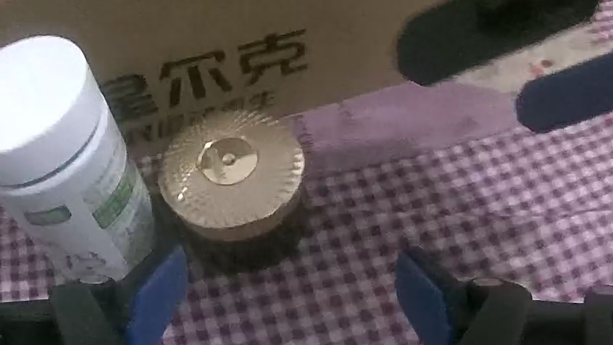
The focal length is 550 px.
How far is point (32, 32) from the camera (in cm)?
19.8
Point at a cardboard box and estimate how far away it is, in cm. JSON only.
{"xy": [218, 14], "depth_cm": 22.4}
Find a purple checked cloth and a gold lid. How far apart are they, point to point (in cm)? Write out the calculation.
Purple checked cloth: at (580, 217), depth ≈ 23.2 cm
Gold lid: at (232, 188), depth ≈ 20.9 cm
Offset in the image plane ≈ 16.2 cm
Depth offset = 23.2 - 20.9 = 2.3 cm
Straight-line distance = √(offset in the image plane² + depth offset²) = √(16.2² + 2.3²) = 16.4 cm
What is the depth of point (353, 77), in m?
0.282
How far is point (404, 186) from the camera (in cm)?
25.4
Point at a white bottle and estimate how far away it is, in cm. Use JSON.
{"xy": [51, 151], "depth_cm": 15.3}
